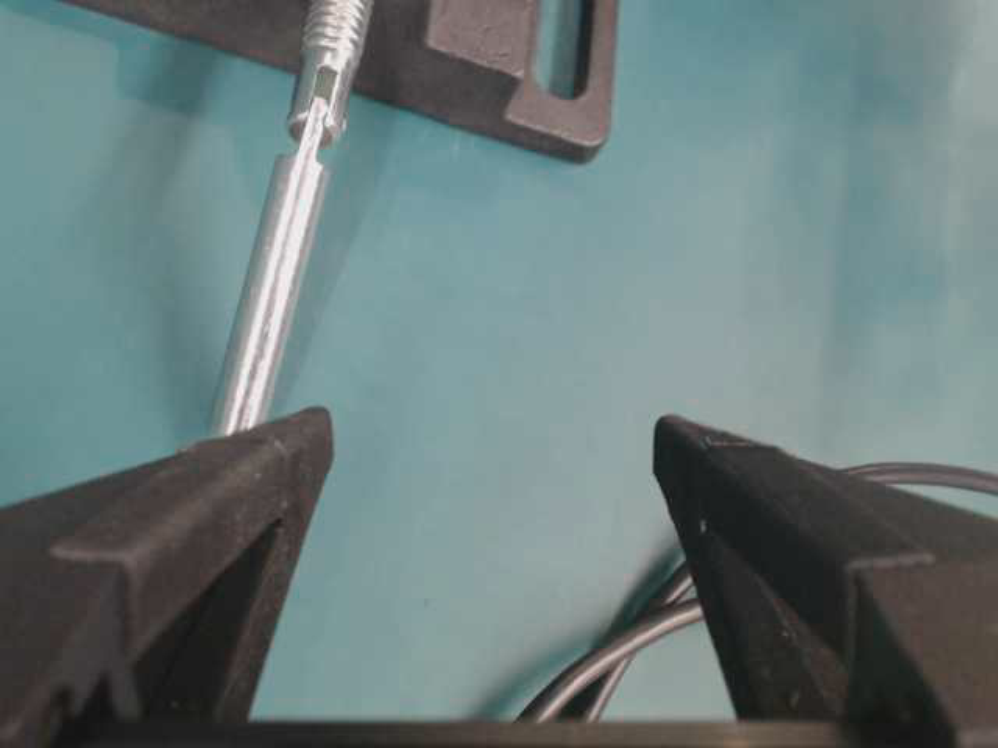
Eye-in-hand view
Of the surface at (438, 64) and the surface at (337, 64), the surface at (438, 64) is lower.
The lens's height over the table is 21 centimetres.
